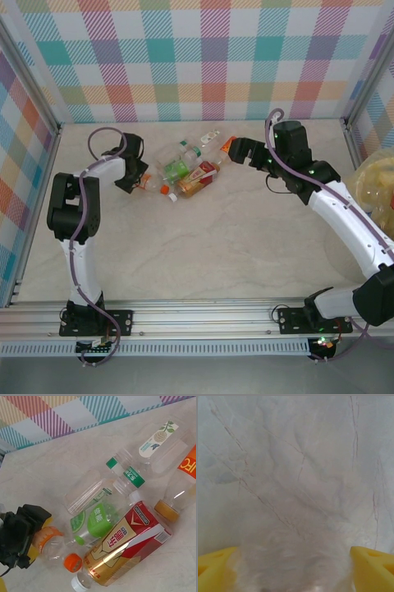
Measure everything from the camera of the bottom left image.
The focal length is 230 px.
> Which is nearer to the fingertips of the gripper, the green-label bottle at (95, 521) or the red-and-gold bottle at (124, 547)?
red-and-gold bottle
